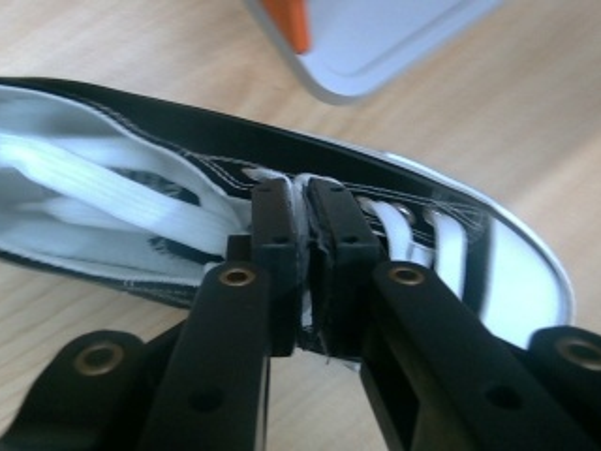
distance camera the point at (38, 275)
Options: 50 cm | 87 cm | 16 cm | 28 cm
16 cm
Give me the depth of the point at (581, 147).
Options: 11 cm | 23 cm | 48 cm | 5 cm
23 cm
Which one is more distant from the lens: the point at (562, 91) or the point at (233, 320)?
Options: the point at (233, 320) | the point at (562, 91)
the point at (562, 91)
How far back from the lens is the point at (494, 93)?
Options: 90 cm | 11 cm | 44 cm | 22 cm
22 cm
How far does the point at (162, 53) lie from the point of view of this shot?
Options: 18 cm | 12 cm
18 cm
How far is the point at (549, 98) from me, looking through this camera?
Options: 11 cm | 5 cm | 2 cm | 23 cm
23 cm
